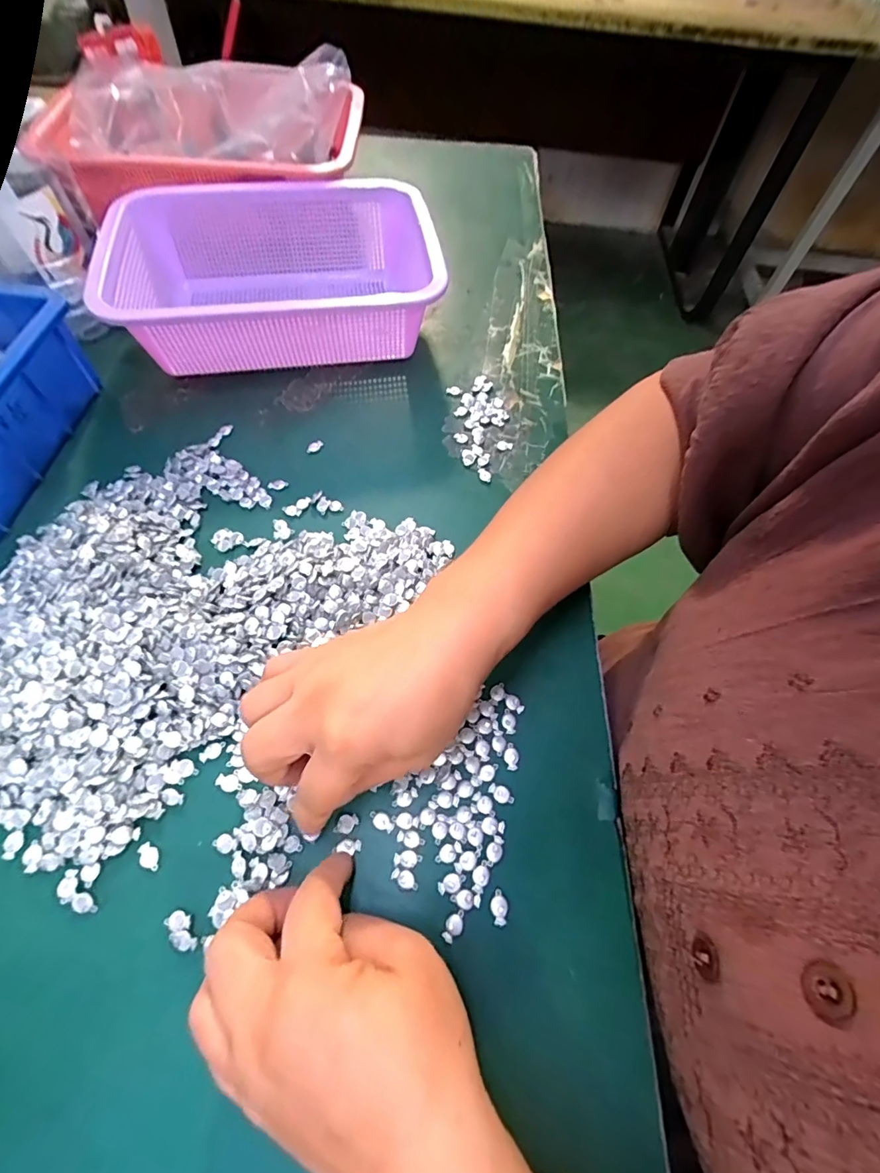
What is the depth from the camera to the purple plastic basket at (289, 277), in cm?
42.6
